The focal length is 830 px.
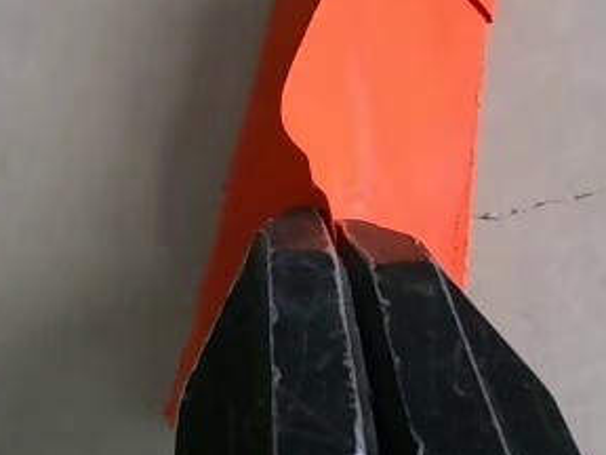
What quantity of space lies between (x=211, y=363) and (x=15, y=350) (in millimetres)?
51

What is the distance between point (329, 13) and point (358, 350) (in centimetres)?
6.1

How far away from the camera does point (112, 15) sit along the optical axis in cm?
13.6

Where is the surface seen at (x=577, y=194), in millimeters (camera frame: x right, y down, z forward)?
(44, -5, 133)

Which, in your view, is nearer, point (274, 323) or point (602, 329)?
point (274, 323)

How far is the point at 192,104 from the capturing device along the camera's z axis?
13.1 cm

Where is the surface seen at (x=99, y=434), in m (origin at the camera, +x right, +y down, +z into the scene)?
(-0.026, 0.026, 0.107)

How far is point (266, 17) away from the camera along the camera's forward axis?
0.142 metres

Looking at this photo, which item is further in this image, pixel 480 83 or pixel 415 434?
pixel 480 83

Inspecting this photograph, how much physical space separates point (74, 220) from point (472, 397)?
0.234 ft

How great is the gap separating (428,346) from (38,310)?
6.3cm

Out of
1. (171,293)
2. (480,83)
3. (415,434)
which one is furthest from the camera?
(480,83)

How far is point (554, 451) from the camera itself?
0.065m

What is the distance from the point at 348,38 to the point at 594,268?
0.051 meters

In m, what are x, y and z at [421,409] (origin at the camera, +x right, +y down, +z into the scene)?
(0.009, 0.014, 0.066)

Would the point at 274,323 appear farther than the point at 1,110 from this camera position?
No

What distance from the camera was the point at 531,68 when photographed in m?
0.144

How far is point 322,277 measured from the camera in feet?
0.252

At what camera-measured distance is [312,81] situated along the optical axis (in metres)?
0.113

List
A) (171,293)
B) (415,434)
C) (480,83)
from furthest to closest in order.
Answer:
(480,83), (171,293), (415,434)

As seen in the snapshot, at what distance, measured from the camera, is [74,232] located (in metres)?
0.119

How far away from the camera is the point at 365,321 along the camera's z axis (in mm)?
75
